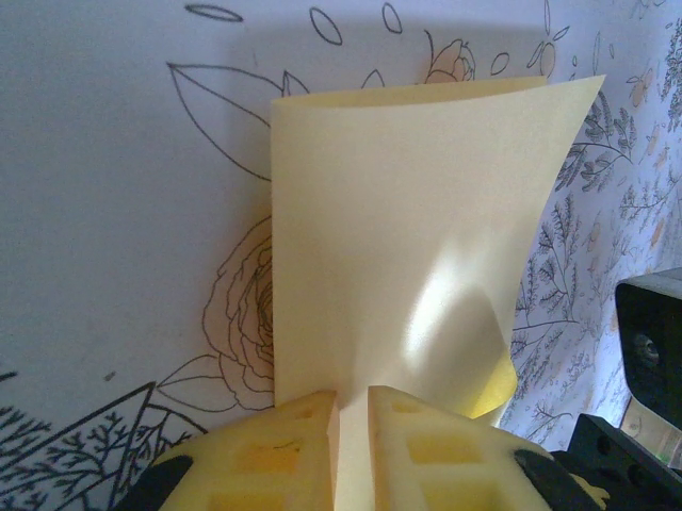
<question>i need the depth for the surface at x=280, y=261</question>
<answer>I'd say 0.072 meters.</answer>
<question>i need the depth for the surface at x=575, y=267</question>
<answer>I'd say 0.181 meters.</answer>
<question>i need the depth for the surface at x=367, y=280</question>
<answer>I'd say 0.084 meters.</answer>
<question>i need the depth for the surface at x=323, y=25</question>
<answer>I'd say 0.066 meters.</answer>
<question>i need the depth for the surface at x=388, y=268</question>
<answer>I'd say 0.087 meters.</answer>
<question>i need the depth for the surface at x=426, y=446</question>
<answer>I'd say 0.072 meters.</answer>
